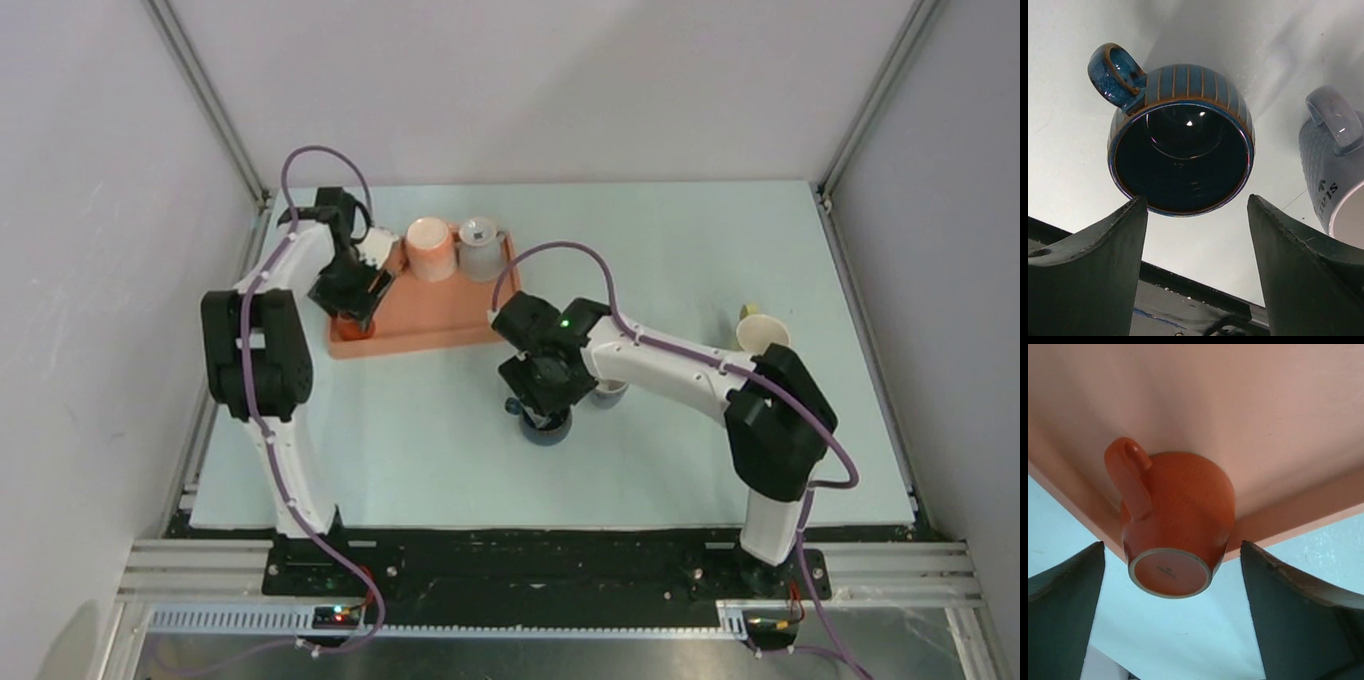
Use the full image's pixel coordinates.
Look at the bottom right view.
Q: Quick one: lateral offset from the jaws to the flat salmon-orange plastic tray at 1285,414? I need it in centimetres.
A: 5.5 cm right or so.
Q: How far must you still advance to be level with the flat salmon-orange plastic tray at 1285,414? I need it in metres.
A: I'd say 0.035 m.
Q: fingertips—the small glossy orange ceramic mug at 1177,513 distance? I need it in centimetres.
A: Looks like 3.3 cm.
